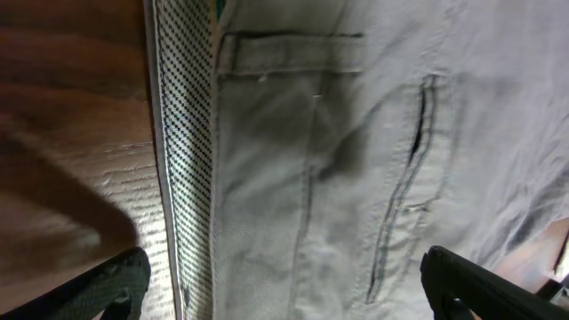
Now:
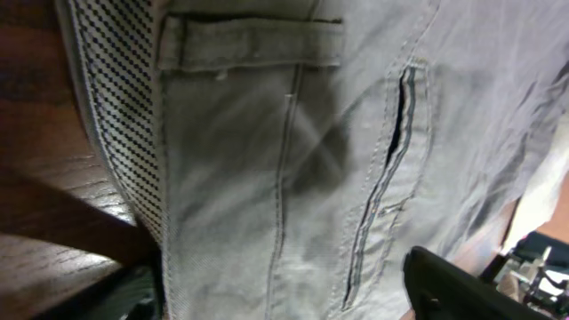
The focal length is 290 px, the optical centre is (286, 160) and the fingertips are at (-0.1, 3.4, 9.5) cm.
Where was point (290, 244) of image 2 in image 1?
[314, 225]
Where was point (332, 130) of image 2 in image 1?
[355, 128]
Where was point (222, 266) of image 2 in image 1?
[256, 235]
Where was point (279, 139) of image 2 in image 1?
[308, 133]
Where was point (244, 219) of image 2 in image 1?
[276, 198]
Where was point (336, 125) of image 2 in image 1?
[358, 124]
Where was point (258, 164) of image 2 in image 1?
[289, 152]
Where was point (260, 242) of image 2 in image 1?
[288, 220]
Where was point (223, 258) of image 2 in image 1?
[257, 229]
